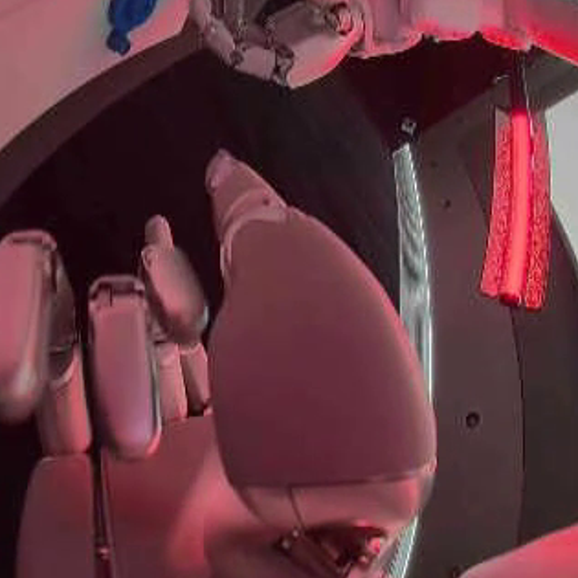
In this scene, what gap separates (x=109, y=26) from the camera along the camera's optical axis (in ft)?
0.453

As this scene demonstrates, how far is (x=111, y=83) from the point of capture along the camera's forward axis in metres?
0.228

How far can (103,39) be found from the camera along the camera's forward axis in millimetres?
144

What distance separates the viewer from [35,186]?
174mm

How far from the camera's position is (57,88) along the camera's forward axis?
12.8 centimetres

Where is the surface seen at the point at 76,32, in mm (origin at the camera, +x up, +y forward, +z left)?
(173, 106, 164)

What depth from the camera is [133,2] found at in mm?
132

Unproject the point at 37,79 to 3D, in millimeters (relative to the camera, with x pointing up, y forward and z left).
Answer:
(138, 98, 193)

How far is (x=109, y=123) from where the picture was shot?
260 mm

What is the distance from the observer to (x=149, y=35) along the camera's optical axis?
21.3cm

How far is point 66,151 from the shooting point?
20.5cm

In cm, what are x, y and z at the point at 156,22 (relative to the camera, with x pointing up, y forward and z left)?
(26.9, 20.5, 14.8)
